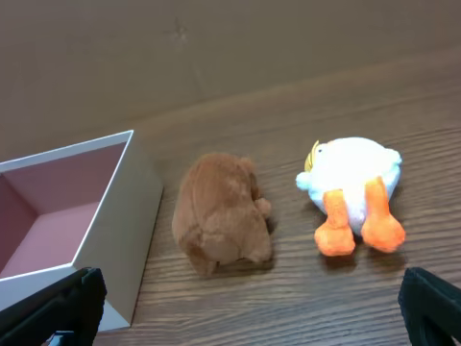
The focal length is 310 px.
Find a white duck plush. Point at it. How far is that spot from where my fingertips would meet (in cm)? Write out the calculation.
Where the fingertips would meet: pixel (247, 286), depth ~ 9.5 cm
White duck plush: pixel (350, 177), depth ~ 26.1 cm
Forward = object depth - fingertip depth = 26.1 - 9.5 = 16.6 cm
Right of the fingertips ~ 8.6 cm
Down from the fingertips ~ -3.0 cm
Total distance = sqrt(forward**2 + right**2 + down**2) = sqrt(16.6**2 + 8.6**2 + (-3.0)**2) = 18.9 cm
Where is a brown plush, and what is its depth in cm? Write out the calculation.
Position in the image: (222, 212)
Edges: (206, 155), (232, 260)
Apparent size = sqrt((232 - 206)**2 + (260 - 155)**2) = 108 px
Actual size ~ 9.7 cm
Depth = focal length * actual size / apparent size = 310 * 9.7 / 108 = 27.8 cm
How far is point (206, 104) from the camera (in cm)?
60.6
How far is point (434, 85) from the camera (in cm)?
46.3
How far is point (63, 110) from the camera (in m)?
0.63
